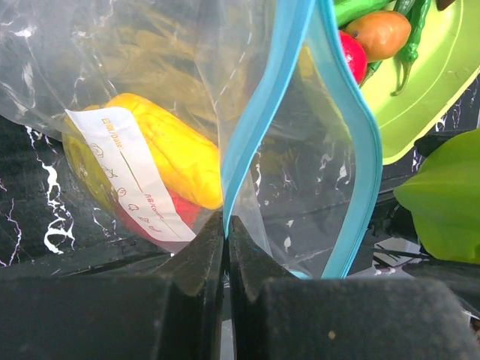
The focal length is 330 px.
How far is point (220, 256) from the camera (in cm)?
10.2
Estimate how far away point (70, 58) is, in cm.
28.6
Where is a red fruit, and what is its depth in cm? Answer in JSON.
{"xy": [352, 48], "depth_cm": 34.7}
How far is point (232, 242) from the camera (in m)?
0.11
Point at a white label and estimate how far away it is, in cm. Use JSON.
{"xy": [146, 187], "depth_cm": 24.0}
